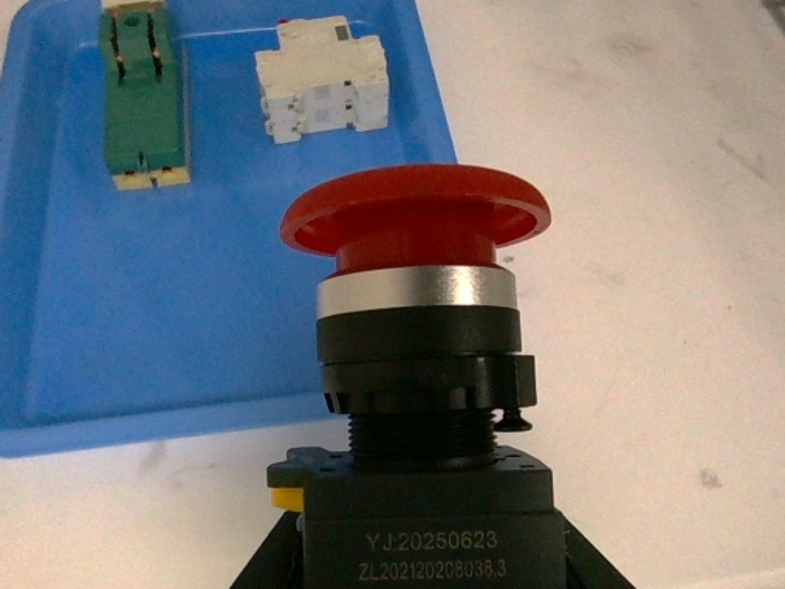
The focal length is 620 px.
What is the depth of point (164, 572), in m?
0.279
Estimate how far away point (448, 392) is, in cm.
7.5
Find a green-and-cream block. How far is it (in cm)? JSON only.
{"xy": [144, 99], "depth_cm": 35.7}
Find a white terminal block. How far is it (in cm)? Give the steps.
Location: (319, 87)
Edge pixels: (260, 86), (385, 67)
Span in the image = sqrt((385 - 260)^2 + (86 - 67)^2) = 126 px
True span: about 7.4 cm
Depth = focal length * true span / span in the image = 620 * 7.4 / 126 = 36.4 cm
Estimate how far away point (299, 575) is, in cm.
7.9
